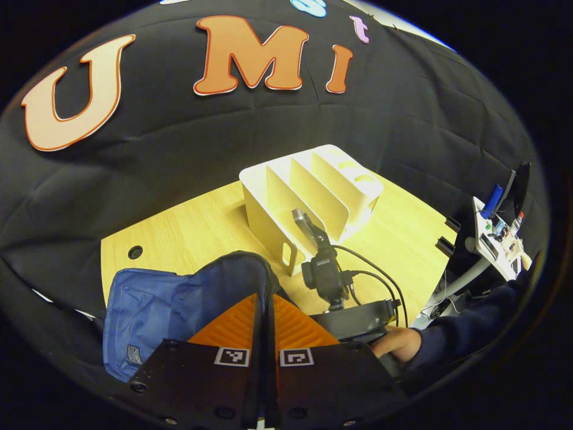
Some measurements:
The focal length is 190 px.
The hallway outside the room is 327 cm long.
> Find the distance between point x=374, y=161 and the camera. Answer in inches. Return JSON.
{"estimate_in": 54.8}
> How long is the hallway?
327 cm long
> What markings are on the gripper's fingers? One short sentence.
They have black and white square markers.
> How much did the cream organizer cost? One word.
Unknown
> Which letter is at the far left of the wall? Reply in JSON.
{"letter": "U"}
